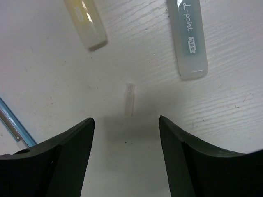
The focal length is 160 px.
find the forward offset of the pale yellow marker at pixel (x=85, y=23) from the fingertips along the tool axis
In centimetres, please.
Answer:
Close to 6.5 centimetres.
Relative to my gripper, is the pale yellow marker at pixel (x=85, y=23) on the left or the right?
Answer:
Going by the photo, left.
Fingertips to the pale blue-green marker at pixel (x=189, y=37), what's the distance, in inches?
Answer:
The pale blue-green marker at pixel (x=189, y=37) is 3.5 inches away.
